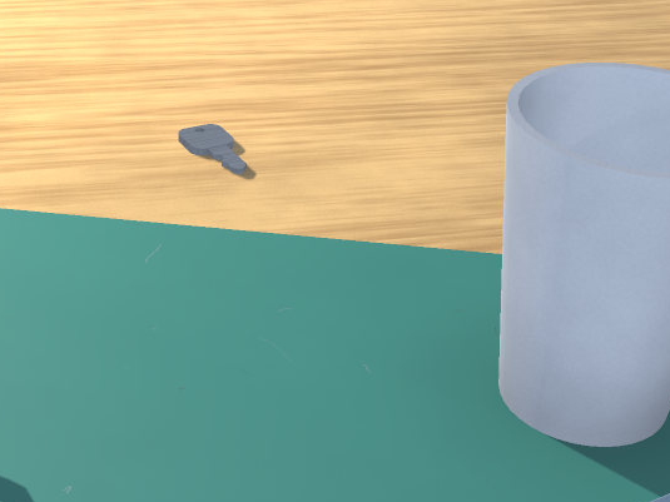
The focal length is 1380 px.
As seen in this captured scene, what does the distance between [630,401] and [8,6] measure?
0.394 metres

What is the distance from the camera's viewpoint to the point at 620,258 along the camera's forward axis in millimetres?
353

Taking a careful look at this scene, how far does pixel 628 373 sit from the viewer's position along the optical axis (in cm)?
37.6

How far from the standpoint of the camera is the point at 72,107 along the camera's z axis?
56.4 centimetres

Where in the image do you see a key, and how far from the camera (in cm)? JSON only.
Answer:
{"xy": [212, 145], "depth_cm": 53.6}

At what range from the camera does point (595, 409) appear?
1.262 ft

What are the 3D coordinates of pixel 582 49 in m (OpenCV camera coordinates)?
(0.116, -0.095, 0.657)

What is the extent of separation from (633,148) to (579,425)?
82 millimetres

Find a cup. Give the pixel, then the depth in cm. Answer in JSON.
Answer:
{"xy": [619, 239], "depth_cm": 35.0}

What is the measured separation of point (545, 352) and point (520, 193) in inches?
1.83

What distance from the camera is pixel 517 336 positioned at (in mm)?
388

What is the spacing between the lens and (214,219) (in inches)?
19.40

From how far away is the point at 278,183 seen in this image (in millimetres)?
520

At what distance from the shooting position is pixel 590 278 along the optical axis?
0.360 metres

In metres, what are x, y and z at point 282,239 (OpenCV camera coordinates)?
(-0.018, -0.004, 0.479)

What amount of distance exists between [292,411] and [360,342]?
1.67 inches
